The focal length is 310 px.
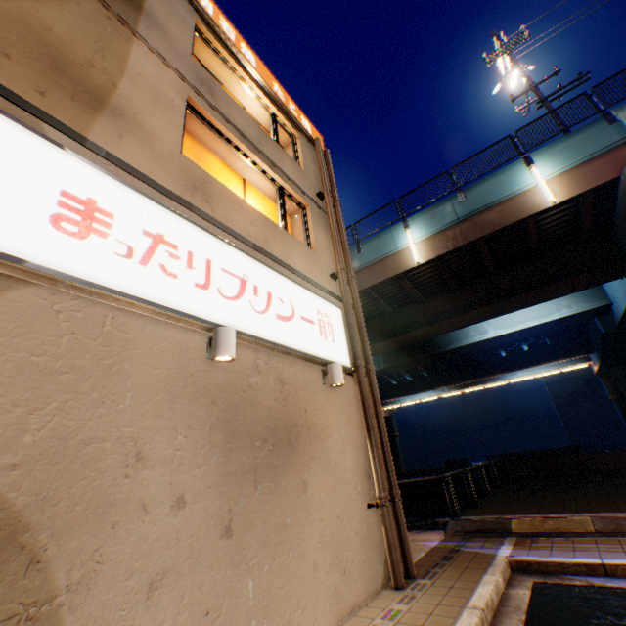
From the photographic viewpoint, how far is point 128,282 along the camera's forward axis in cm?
333

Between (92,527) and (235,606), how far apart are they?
5.85 feet

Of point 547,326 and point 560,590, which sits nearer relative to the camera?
point 560,590

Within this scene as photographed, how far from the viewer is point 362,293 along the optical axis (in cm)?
1603

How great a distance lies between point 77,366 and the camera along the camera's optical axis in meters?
2.89

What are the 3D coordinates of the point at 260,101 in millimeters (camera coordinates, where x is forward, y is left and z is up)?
(8805, 1472, 5957)

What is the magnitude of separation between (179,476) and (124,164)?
3.91m

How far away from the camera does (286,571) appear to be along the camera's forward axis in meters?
3.91

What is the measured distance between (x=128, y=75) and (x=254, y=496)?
6.32 meters

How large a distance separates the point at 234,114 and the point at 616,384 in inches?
1595

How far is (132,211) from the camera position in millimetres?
3682

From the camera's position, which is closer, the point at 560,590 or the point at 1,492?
the point at 1,492

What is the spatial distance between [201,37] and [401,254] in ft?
33.9

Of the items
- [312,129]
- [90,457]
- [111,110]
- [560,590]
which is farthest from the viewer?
[312,129]

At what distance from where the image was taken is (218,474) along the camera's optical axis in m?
3.64

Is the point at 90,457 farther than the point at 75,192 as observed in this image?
No

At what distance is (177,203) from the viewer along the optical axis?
4.64m

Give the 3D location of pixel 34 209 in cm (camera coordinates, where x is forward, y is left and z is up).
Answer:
(285, 253, 94)

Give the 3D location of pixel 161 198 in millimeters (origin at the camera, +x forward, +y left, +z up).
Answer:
(4430, 2139, 1627)

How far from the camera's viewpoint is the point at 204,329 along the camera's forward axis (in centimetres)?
409

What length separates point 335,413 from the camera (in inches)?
238

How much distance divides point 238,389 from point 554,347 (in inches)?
1198

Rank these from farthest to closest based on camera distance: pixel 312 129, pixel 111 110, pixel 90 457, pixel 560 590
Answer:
pixel 312 129
pixel 560 590
pixel 111 110
pixel 90 457
